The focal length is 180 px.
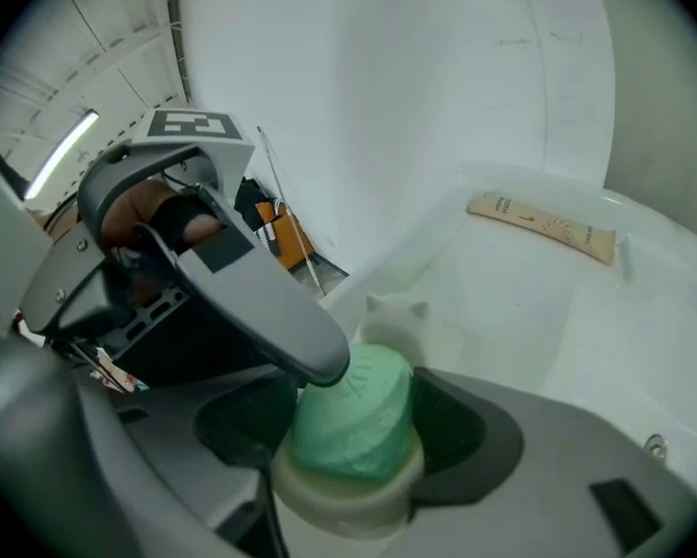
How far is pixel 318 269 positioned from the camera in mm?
1568

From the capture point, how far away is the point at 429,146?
29.7cm

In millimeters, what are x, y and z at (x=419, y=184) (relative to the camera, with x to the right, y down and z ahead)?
(160, -215, 380)

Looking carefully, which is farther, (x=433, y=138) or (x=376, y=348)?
(x=433, y=138)

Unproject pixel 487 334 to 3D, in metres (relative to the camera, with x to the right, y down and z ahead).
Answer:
(0.120, 0.049, 0.134)

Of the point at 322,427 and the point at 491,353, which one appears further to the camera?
the point at 491,353

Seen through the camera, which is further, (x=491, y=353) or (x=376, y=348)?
(x=491, y=353)

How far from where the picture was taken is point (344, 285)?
201mm

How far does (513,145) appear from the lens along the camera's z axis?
18.2 centimetres

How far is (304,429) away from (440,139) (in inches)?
16.66

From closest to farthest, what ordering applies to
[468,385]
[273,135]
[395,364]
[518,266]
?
[468,385] < [395,364] < [518,266] < [273,135]

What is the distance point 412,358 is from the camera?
11.3 cm

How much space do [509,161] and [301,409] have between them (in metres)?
0.388

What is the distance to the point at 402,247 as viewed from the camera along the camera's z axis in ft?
0.726

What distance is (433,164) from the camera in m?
0.318

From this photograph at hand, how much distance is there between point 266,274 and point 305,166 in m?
0.842

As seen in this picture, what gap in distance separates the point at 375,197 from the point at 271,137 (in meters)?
0.703

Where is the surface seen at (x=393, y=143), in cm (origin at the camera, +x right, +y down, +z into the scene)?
(9.7, -30.1, 35.1)

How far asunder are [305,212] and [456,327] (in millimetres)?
1129

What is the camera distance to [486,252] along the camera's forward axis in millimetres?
188

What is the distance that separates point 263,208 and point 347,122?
117.8 cm

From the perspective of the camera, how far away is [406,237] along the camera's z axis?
228 mm

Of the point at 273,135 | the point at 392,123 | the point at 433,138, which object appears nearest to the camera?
the point at 433,138
